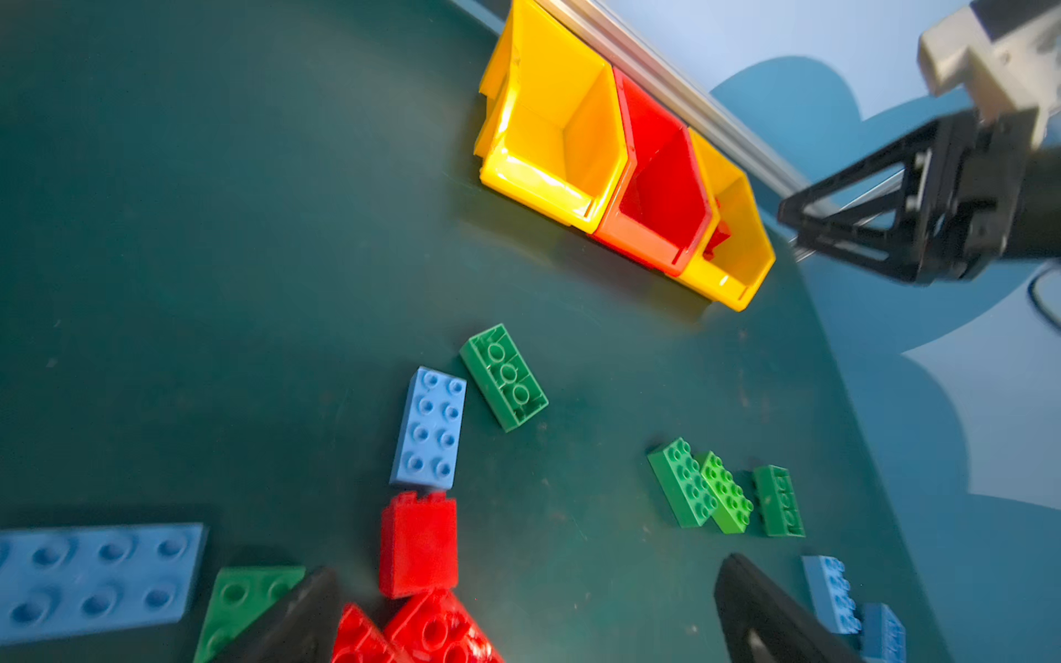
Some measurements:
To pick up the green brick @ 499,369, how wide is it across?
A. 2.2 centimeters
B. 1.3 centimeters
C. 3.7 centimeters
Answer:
C.
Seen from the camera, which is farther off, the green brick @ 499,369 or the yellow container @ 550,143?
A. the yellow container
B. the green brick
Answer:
A.
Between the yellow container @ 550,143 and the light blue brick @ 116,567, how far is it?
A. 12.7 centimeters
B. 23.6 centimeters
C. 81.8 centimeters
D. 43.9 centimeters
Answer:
D.
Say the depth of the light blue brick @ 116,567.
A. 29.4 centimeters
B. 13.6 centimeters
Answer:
B.
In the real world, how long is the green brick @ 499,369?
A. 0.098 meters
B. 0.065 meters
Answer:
B.
